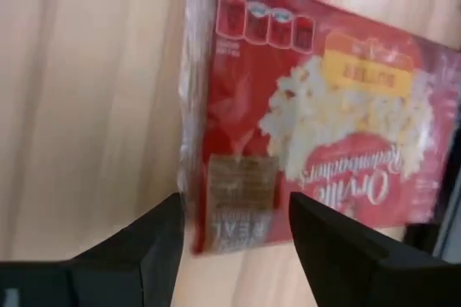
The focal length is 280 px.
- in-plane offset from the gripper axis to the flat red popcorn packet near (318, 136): right 3.6 centimetres; up 2.1 centimetres
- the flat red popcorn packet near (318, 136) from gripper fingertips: 4.7 centimetres
